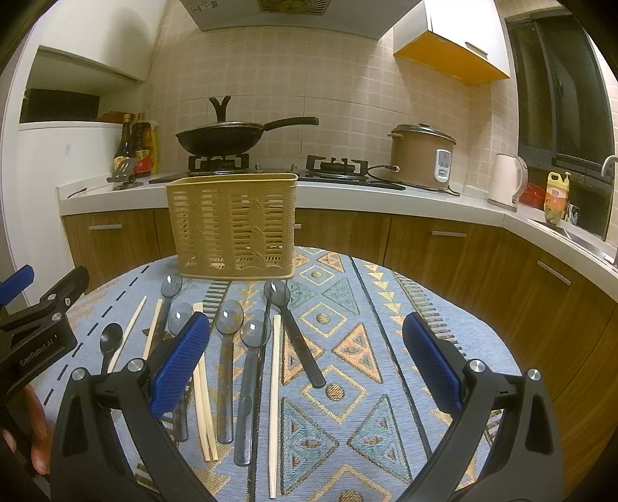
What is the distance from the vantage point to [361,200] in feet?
1.716

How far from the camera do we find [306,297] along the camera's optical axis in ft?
1.011

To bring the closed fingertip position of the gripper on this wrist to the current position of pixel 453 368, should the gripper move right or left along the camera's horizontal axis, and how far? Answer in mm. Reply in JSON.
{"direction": "right", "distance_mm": 49}

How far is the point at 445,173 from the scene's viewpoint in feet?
2.453

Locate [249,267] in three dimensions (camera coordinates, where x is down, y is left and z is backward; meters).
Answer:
(0.023, 0.082, -0.332)

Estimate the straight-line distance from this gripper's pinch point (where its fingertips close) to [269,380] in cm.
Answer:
10.2

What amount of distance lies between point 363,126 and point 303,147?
1.002 feet

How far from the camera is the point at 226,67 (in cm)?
80.6

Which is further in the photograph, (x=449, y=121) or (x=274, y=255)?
(x=449, y=121)

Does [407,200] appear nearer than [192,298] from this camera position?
No

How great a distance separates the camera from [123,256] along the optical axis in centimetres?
51.6

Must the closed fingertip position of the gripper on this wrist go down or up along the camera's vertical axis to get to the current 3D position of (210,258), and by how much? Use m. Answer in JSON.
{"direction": "up", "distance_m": 0.027}

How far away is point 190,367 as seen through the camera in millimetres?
83

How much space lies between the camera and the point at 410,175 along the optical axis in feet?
2.603

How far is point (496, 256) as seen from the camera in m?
0.628

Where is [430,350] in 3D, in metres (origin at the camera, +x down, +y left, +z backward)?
(0.039, -0.048, -0.078)

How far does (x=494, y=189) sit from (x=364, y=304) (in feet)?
3.102

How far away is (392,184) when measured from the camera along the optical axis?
679mm

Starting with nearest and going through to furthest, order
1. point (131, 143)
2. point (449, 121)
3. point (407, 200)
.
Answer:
1. point (407, 200)
2. point (131, 143)
3. point (449, 121)

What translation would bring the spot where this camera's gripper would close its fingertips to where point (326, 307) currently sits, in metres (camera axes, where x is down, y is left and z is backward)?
(0.033, -0.022, -0.158)

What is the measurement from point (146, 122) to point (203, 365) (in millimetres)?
1032

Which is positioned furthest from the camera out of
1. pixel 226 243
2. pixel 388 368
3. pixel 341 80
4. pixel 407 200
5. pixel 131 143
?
pixel 341 80

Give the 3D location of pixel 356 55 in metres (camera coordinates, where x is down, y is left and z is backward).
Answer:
(-0.944, -0.235, -0.836)

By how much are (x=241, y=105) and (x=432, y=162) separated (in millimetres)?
835

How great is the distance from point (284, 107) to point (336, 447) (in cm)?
112.5

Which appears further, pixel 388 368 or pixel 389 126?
pixel 389 126

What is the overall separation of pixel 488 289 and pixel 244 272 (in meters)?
0.822
